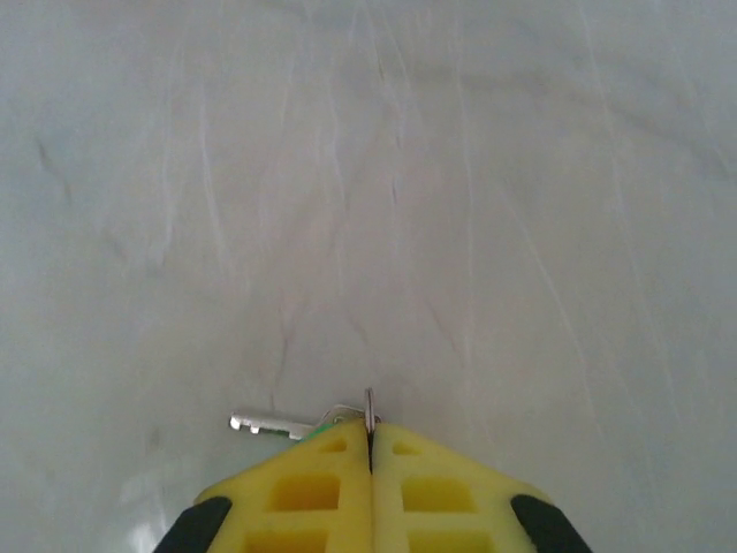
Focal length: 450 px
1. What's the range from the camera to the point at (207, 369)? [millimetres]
106 millimetres
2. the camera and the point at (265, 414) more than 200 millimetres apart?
no
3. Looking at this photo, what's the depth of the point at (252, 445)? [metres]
0.100 metres
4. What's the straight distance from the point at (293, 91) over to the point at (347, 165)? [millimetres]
29 millimetres
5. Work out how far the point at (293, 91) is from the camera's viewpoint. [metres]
0.128 metres
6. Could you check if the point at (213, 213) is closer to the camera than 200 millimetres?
yes
